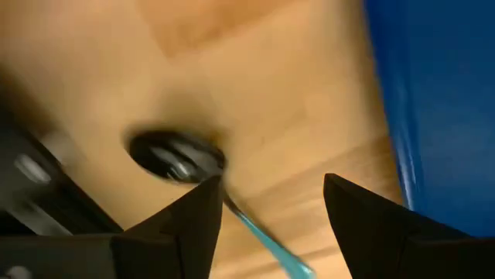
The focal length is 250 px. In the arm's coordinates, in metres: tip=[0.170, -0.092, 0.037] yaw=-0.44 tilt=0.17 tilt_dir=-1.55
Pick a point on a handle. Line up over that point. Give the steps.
Handle: pixel (267, 244)
Spot straight below the gripper: (259, 129)
Offset right in the image ≈ 0.008 m
Offset up in the image ≈ -0.111 m
Image right, in the arm's axes = (cos(yaw), sin(yaw)) = (cos(-0.44), sin(-0.44)) = (0.905, -0.426)
Image up, in the arm's axes = (-sin(yaw), cos(yaw)) = (0.426, 0.905)
Move = offset right · image right + offset up · image up = 0.008 · (0.905, -0.426) + (-0.111) · (0.426, 0.905) = (-0.040, -0.104) m
New position = tip + move = (0.170, -0.092) + (-0.040, -0.104) = (0.130, -0.196) m
Distance to move = √((-0.040)² + (-0.104)²) = 0.111 m
Lined up already (within 0.02 m)? 0.111 ≥ 0.02, so no
